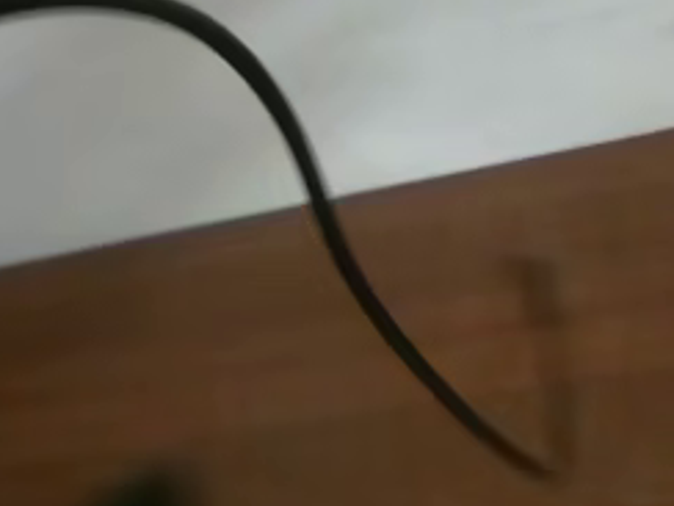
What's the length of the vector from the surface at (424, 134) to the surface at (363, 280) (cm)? 10cm
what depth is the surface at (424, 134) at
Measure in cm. 55cm
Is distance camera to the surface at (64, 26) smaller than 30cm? nope
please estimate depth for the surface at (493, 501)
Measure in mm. 501mm
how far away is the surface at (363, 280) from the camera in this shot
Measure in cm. 59cm
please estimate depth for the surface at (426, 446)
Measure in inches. 21in
